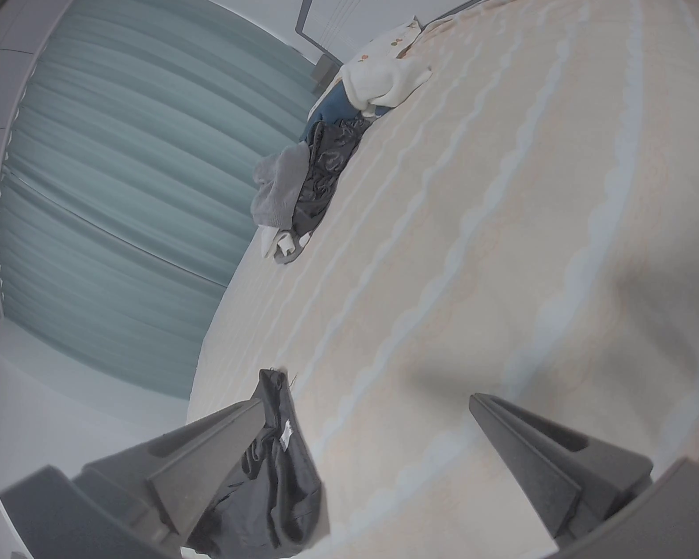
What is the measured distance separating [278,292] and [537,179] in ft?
1.335

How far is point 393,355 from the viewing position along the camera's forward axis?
15.1 centimetres

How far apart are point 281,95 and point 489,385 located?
1.751 meters

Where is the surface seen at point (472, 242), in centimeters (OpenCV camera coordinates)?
(7.9, -2.4, 13.7)

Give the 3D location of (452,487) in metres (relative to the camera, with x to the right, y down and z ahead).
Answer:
(0.050, 0.103, 0.082)

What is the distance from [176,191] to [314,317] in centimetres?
163.6

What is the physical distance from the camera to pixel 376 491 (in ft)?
0.361

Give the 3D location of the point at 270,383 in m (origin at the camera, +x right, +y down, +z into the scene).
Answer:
(-0.099, 0.129, 0.263)

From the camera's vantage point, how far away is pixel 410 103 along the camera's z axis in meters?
0.323

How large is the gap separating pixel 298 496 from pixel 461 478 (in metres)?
0.149

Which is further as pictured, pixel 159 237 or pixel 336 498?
pixel 159 237

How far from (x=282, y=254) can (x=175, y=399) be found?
278.5cm

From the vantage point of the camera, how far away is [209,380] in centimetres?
71.6

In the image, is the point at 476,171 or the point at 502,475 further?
the point at 476,171

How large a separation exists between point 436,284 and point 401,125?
0.286 metres

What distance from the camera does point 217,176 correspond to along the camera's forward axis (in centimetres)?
134.0

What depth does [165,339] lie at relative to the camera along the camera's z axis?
1.727 m

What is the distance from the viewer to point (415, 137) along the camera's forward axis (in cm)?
25.7

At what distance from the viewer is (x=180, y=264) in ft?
4.944

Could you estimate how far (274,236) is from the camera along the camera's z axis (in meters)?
0.399

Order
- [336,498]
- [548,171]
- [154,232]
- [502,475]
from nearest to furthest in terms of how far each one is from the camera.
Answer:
1. [502,475]
2. [548,171]
3. [336,498]
4. [154,232]

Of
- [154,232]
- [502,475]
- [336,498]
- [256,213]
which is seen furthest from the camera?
[154,232]
